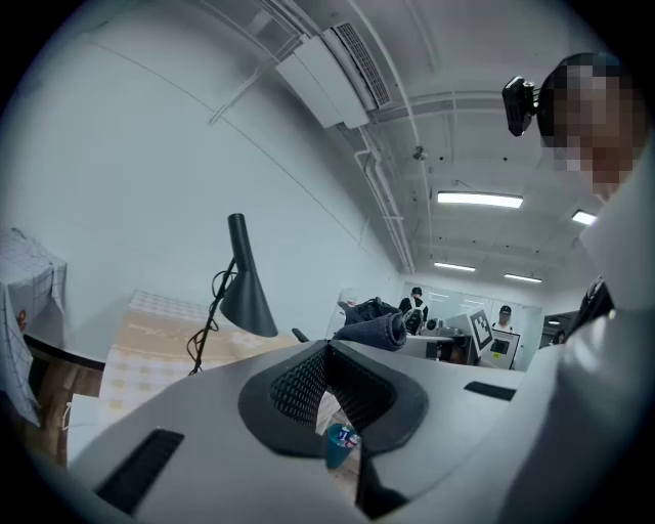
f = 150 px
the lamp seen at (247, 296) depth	1.1 feet.
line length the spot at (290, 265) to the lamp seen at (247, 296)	4.4 feet.
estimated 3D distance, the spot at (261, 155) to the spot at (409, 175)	8.4 feet.
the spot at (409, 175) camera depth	8.0 feet.
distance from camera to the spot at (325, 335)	7.7 feet.
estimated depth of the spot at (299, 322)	6.2 feet.
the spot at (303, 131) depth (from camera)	4.8 feet.
